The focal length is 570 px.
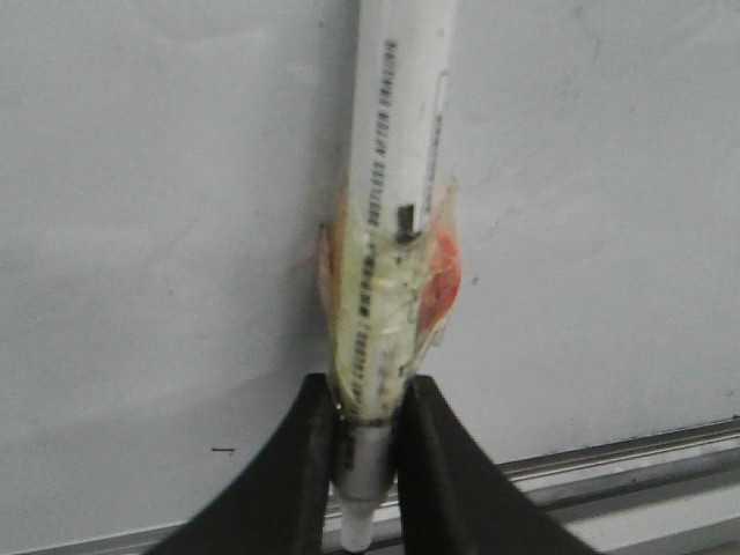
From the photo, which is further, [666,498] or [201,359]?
[666,498]

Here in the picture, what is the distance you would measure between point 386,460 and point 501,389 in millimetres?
60

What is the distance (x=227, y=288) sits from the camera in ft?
0.400

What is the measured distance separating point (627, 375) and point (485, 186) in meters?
0.088

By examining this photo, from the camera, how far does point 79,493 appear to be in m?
0.140

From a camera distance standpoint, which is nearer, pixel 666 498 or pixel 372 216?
pixel 372 216

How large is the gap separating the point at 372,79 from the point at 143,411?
0.304 ft

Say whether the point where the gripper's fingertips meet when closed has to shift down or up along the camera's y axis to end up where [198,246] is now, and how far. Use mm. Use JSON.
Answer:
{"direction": "up", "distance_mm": 35}

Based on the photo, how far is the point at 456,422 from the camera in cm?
9.3

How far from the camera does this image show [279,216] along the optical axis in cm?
11.7

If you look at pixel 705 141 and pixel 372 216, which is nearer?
pixel 372 216

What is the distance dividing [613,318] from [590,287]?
0.016 meters

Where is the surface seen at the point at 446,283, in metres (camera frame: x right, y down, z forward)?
(0.016, 0.006, 0.118)

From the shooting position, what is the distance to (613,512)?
221mm

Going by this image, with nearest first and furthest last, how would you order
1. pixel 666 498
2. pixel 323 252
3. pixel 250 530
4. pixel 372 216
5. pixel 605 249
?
pixel 250 530 < pixel 372 216 < pixel 323 252 < pixel 605 249 < pixel 666 498

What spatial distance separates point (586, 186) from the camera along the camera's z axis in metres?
0.135

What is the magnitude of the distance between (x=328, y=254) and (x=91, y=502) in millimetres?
90

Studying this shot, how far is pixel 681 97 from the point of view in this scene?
0.130 m

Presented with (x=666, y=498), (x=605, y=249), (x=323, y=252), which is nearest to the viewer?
(x=323, y=252)

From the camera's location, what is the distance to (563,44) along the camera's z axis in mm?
115

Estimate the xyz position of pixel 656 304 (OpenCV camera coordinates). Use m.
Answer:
(0.080, 0.014, 0.162)

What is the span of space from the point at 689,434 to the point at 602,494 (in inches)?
1.46

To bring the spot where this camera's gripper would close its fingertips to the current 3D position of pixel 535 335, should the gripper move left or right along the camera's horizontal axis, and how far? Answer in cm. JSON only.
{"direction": "right", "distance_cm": 4.5}

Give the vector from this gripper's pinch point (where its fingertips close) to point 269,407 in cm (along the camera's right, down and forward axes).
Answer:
(-2.5, 0.5, 2.6)

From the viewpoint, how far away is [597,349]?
16.5 centimetres

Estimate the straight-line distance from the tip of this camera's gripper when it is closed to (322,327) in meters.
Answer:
0.026

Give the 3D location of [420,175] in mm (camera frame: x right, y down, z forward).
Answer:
(8, -13, 94)
